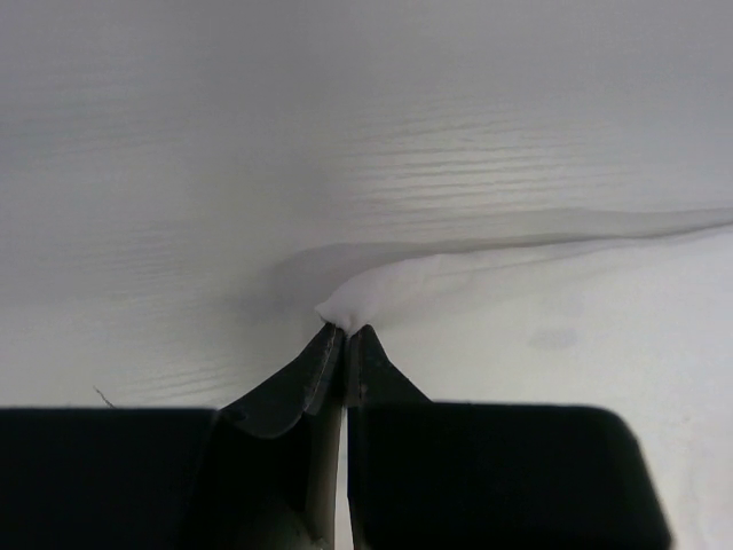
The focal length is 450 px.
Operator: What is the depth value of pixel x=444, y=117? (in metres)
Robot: 0.166 m
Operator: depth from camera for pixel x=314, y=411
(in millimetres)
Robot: 76 mm
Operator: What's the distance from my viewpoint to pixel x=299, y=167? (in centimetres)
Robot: 15.6 cm
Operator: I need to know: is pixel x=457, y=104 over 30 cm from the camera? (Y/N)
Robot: N
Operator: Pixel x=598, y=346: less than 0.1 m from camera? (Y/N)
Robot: N
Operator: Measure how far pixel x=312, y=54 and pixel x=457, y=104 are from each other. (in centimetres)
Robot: 5.6 cm
